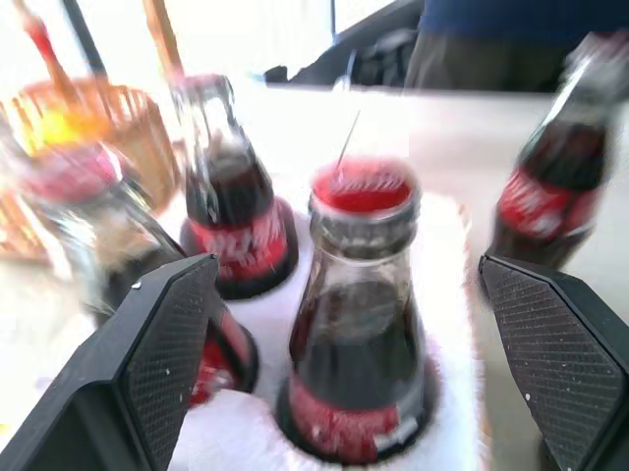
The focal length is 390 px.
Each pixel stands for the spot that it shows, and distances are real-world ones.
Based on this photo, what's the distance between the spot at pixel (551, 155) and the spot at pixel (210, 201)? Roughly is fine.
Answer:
approx. 186 mm
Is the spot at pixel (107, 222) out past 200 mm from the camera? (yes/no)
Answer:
no
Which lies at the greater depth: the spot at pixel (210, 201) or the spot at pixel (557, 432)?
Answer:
the spot at pixel (210, 201)
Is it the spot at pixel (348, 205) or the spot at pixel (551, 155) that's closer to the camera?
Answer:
the spot at pixel (348, 205)
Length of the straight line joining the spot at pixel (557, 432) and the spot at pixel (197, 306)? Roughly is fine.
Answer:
approx. 77 mm
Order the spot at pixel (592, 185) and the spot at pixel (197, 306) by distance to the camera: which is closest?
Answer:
the spot at pixel (197, 306)
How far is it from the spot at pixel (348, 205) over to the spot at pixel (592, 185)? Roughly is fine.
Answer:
approx. 185 mm
